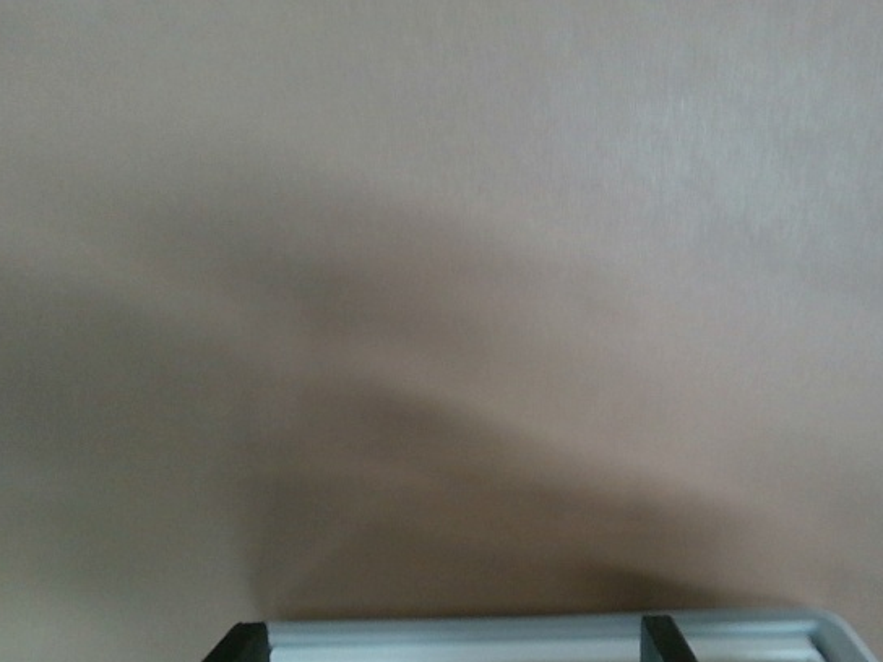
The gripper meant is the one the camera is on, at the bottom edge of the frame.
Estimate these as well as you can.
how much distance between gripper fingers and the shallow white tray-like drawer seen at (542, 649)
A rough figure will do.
13 cm
